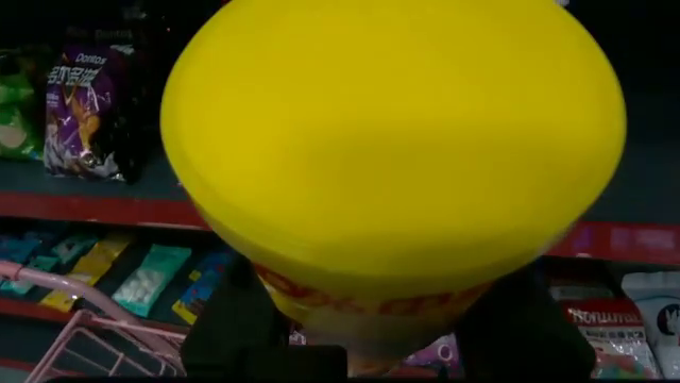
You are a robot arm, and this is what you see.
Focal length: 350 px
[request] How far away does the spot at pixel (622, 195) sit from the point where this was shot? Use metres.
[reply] Roughly 0.379 metres.
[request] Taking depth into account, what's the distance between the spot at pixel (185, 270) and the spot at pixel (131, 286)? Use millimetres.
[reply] Best guess: 135 millimetres.
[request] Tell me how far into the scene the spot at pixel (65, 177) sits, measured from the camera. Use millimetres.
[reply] Somewhere near 627 millimetres.
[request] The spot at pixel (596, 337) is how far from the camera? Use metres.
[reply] Looks like 0.624 metres.
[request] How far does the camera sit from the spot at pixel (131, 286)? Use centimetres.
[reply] Somewhere near 89.5 centimetres.
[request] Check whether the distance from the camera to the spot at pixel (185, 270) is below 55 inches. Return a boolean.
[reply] true
